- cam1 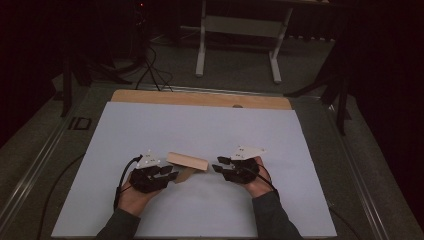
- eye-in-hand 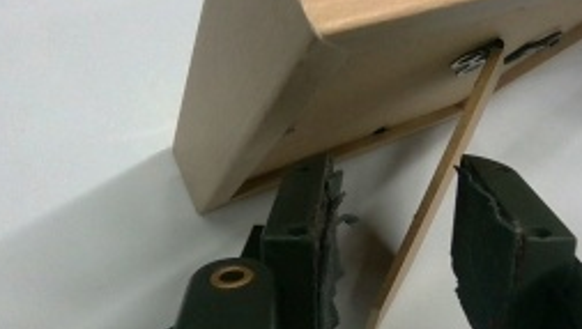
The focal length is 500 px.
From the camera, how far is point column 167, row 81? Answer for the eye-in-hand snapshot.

Estimated at 20.3 cm.

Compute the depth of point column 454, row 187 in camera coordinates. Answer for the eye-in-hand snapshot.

Approximately 18.2 cm.

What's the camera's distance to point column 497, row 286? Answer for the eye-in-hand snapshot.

I'd say 7.8 cm.

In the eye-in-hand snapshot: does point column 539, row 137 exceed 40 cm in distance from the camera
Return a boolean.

false

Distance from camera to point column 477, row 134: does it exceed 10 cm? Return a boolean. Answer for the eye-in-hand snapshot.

true

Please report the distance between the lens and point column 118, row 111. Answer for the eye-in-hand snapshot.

Looks like 19.2 cm.

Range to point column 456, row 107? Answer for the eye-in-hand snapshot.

Around 20.4 cm.

